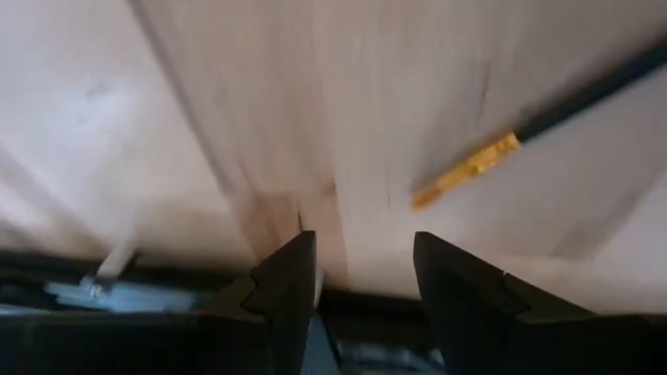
- sideways and up-down fingertip shift to the gold ferrule at 471,165: right: 3.2 cm, up: 2.7 cm
